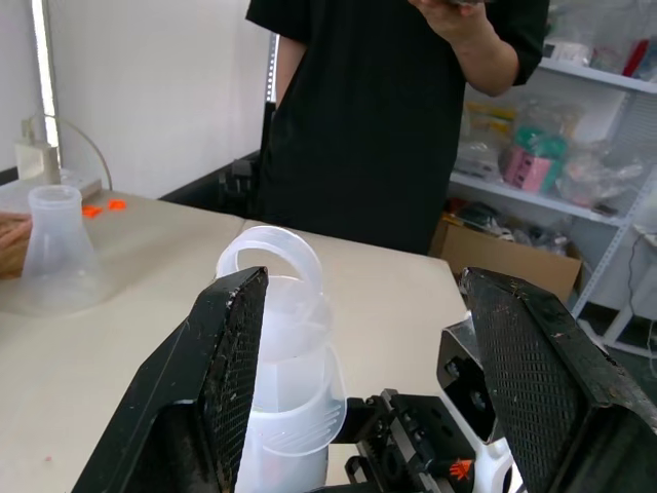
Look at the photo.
Q: Distance of the point at column 432, row 409 from the lens?
a) 0.29m
b) 0.20m
A: b
Q: Is the point at column 559, row 479 more in the foreground than the point at column 293, row 70?
a) No
b) Yes
A: b
Q: Find the depth of the point at column 242, row 389.
a) 0.12m
b) 0.08m
c) 0.05m
d) 0.19m
A: b
